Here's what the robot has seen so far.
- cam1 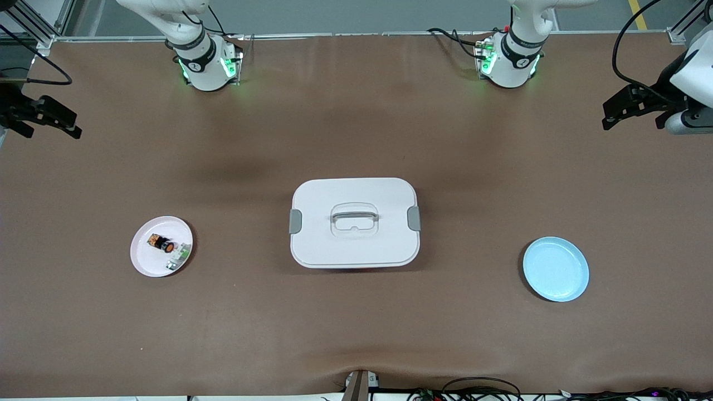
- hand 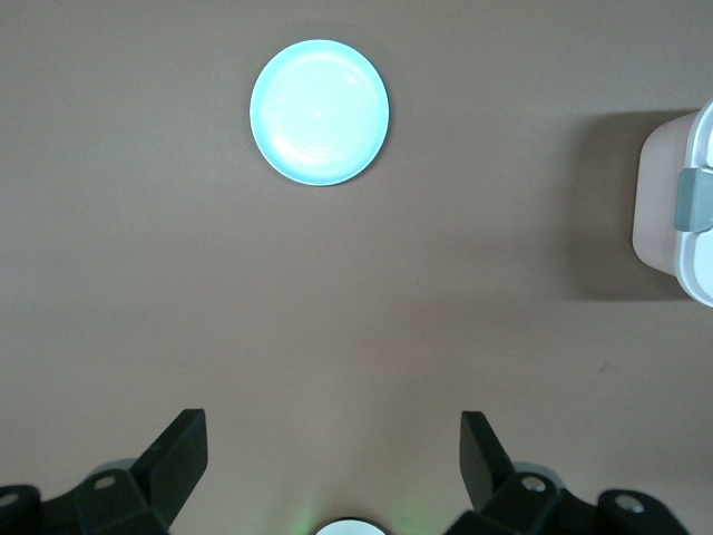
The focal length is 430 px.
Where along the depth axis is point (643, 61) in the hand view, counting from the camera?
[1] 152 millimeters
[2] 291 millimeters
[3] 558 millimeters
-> 3
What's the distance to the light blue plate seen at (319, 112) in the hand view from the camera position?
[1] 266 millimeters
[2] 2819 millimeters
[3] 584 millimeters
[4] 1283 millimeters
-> 3
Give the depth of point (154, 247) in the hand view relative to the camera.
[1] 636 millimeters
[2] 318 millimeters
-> 1
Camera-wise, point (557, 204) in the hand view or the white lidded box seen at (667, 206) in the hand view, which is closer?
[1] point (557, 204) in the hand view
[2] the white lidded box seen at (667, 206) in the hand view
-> 2
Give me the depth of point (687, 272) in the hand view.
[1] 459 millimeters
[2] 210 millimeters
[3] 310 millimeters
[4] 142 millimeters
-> 1
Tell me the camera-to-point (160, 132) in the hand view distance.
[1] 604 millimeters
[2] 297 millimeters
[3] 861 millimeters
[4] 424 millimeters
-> 1
